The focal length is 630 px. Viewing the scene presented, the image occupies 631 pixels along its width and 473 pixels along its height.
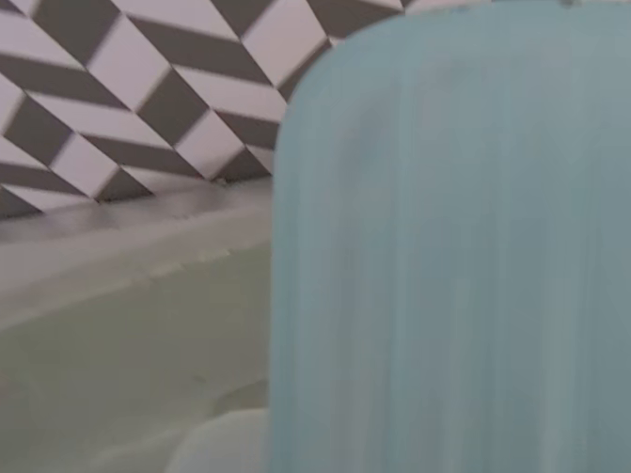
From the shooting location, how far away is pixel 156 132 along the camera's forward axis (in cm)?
25.5

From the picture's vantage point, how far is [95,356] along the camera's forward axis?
203mm

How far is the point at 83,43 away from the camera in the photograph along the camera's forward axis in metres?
0.222

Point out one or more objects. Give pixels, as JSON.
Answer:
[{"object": "blue case", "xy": [545, 361]}]

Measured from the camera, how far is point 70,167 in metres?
0.277

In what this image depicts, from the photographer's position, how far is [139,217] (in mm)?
284

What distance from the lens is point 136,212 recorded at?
11.26 inches

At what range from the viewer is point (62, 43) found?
0.223 meters
